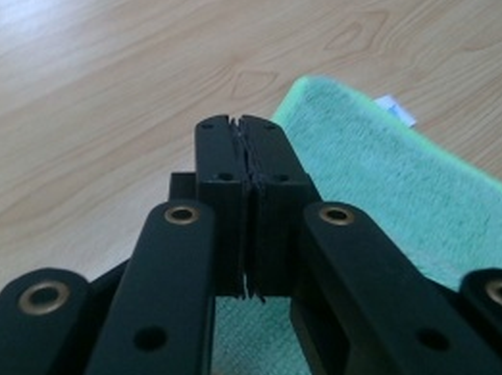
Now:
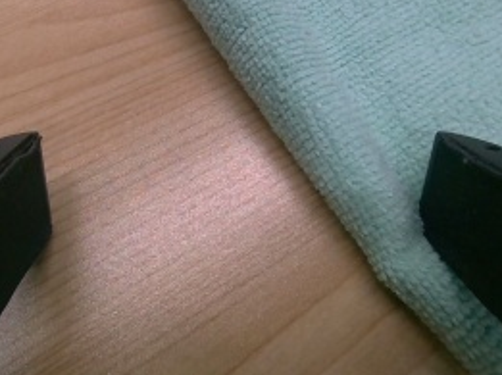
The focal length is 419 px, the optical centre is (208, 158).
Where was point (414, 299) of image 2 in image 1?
moved
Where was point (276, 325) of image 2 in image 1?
out of view
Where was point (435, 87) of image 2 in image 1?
out of view
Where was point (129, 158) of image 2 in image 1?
out of view
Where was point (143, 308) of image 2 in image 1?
out of view
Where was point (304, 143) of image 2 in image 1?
out of view
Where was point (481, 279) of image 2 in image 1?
on the gripper
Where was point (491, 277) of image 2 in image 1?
on the gripper
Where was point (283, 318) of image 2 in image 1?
out of view
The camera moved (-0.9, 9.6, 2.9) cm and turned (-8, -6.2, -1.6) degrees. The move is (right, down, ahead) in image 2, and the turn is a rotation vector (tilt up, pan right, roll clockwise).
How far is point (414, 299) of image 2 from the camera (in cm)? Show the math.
Same point in image 1: it moved, so can't triangulate
Depth by eye ~ 8.4 cm
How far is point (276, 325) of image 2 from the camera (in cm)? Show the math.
Same point in image 1: out of view, so can't triangulate
Depth by eye ~ 9.1 cm
